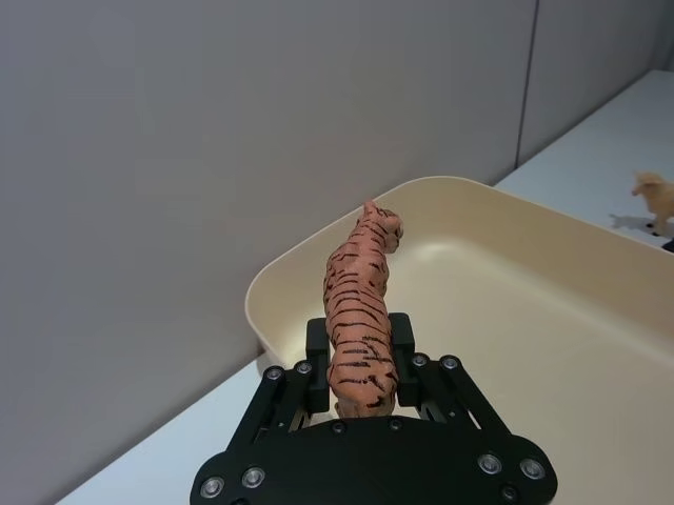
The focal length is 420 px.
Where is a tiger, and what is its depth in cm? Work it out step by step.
Position in the image: (361, 370)
Edge pixels: (324, 308), (387, 310)
Size in pixels = √((387 - 324)² + (310 - 308)²) = 63 px
Actual size ≈ 2.3 cm
Distance from the camera = focal length × actual size / size in pixels = 420 × 2.3 / 63 = 15.3 cm
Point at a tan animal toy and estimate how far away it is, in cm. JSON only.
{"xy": [656, 189], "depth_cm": 38.5}
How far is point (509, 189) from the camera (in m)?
0.511
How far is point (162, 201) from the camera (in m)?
0.251
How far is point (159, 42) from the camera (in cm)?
21.1
